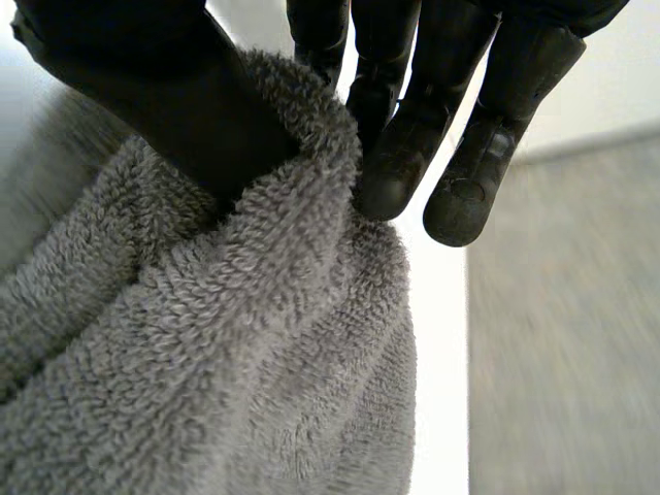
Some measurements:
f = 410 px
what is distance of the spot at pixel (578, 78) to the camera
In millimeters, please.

667mm

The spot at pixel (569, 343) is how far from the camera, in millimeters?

614mm

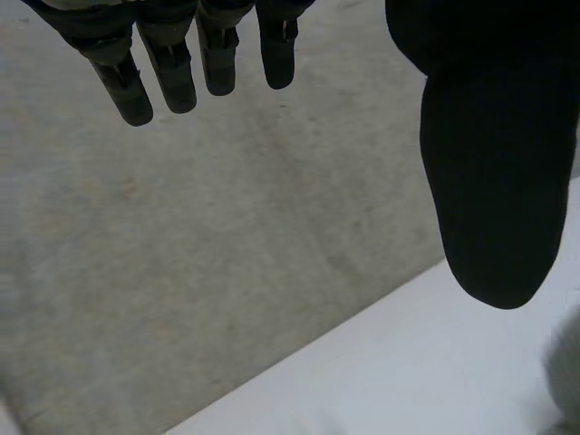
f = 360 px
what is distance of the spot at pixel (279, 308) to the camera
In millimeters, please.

670mm

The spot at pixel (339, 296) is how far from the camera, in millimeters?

695mm

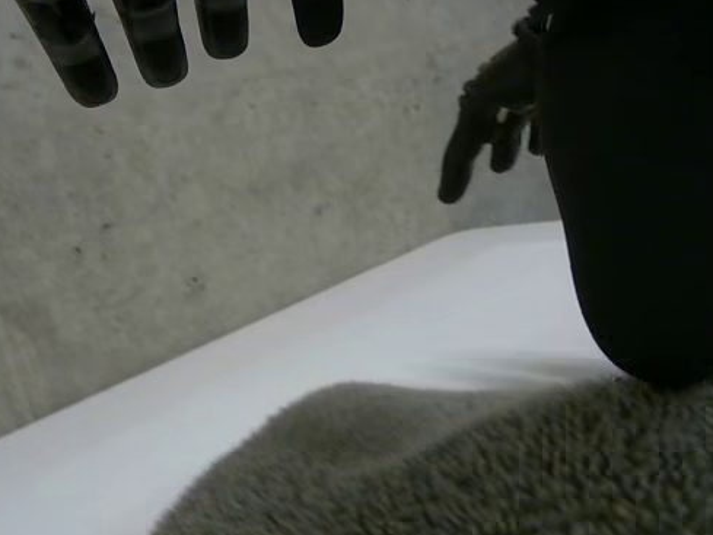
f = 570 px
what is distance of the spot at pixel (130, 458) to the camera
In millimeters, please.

443mm

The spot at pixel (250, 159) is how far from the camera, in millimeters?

727mm

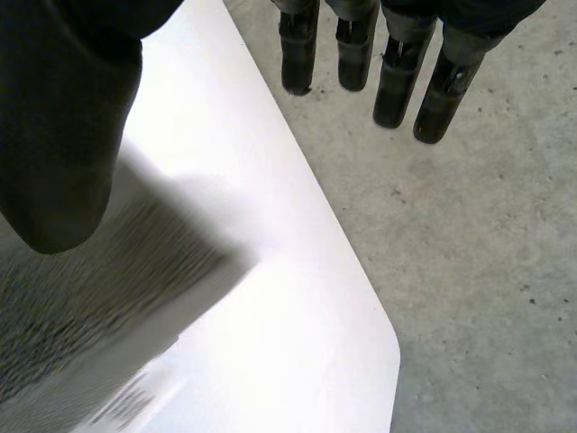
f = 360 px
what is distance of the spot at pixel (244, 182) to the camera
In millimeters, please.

417mm

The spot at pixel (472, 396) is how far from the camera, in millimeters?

580mm

